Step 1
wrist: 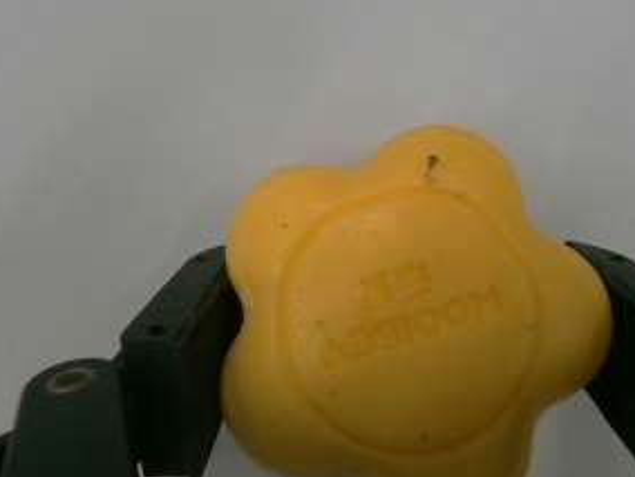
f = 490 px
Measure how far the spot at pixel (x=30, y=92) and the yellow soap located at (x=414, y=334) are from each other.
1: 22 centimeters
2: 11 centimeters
2
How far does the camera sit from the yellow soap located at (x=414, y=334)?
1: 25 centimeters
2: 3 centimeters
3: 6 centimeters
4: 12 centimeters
3
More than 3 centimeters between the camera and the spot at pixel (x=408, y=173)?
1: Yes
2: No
1
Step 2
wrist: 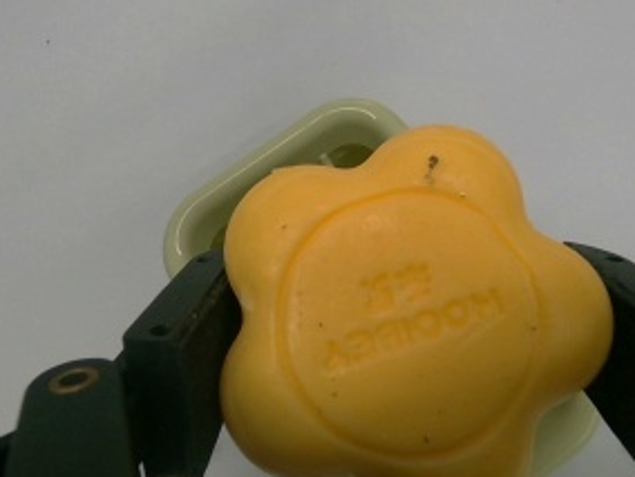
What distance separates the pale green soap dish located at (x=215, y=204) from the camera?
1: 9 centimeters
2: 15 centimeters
2
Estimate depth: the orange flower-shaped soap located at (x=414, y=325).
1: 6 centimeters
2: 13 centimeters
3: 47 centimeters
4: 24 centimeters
1
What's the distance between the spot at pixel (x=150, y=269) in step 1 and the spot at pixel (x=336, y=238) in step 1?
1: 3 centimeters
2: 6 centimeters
2
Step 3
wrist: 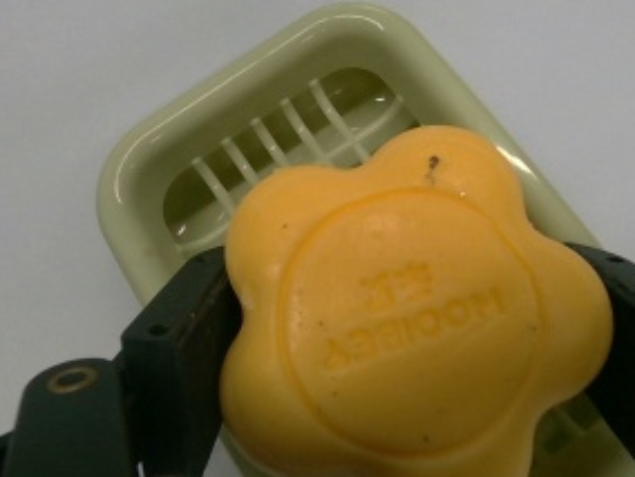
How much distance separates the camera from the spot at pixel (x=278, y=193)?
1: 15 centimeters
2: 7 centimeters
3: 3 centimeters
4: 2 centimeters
2
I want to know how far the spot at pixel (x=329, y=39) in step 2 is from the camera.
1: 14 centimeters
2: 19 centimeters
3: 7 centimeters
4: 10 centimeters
2
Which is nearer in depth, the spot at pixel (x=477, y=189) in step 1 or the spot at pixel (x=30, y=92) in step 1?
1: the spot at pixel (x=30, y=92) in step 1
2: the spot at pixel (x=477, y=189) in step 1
2
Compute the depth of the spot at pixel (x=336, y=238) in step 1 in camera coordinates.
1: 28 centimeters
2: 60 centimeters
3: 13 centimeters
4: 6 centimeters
4
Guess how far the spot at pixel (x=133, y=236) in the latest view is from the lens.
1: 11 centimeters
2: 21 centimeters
1
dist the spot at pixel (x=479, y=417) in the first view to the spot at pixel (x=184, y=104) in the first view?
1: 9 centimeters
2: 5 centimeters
1
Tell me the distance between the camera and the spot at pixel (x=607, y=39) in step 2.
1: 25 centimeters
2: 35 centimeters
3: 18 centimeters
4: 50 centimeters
3
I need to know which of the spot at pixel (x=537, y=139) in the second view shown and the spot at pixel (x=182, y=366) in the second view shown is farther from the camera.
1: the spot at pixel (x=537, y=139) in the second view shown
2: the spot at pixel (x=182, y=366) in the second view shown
1
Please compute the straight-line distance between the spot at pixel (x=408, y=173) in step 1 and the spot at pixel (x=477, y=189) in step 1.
1 centimeter
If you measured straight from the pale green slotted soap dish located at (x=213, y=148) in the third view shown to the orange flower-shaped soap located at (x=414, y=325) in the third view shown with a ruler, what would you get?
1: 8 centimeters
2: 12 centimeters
1
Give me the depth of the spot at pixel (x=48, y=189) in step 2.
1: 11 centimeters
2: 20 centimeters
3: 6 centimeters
2
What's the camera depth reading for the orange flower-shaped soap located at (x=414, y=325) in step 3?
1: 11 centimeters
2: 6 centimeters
2
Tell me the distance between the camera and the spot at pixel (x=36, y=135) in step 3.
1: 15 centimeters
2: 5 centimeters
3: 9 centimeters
1
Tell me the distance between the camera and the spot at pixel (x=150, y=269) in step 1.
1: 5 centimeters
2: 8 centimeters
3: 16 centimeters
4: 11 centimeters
4
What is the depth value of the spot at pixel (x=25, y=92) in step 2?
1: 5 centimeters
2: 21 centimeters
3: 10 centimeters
2
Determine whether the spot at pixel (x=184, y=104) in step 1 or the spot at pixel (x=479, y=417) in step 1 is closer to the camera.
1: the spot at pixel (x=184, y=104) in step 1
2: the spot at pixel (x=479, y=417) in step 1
2
